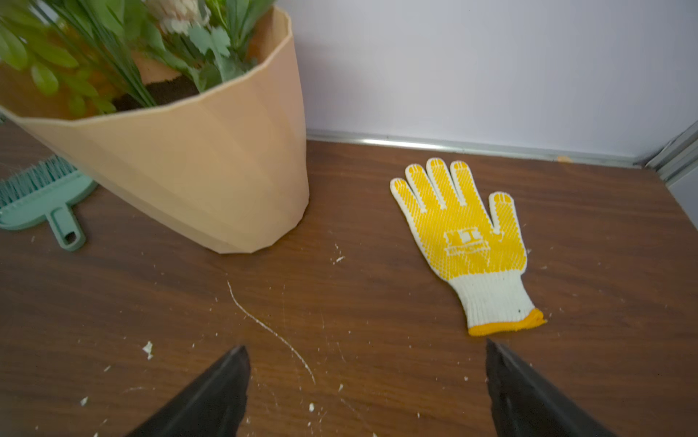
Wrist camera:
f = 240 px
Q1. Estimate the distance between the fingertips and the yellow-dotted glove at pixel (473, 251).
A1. 22.5 cm in a straight line.

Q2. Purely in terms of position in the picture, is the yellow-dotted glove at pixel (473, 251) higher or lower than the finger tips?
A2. The yellow-dotted glove at pixel (473, 251) is higher in the picture.

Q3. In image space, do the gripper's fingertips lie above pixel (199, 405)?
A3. Yes.

